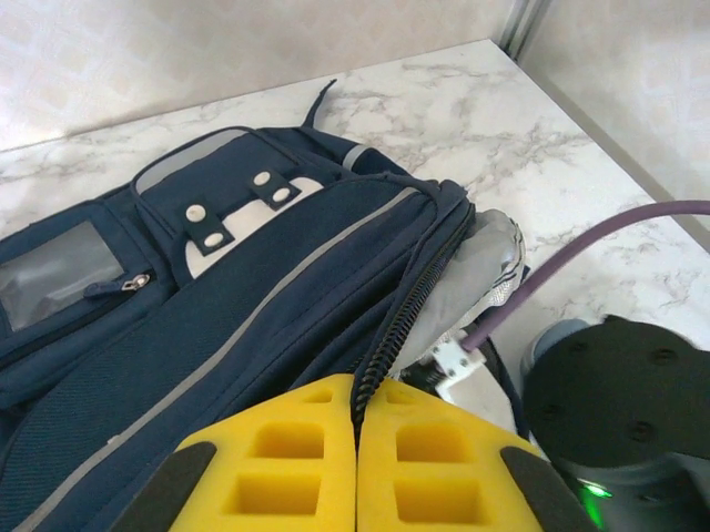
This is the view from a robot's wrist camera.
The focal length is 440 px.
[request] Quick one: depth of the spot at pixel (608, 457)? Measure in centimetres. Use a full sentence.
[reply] From the viewpoint of this photo, the spot at pixel (608, 457) is 12.1 centimetres away.
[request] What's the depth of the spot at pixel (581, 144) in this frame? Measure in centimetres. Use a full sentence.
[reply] The estimated depth of the spot at pixel (581, 144) from the camera is 56.9 centimetres.
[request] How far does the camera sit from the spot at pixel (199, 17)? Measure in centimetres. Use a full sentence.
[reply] The spot at pixel (199, 17) has a depth from the camera of 43.9 centimetres.
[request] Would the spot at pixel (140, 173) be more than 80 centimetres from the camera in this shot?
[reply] No
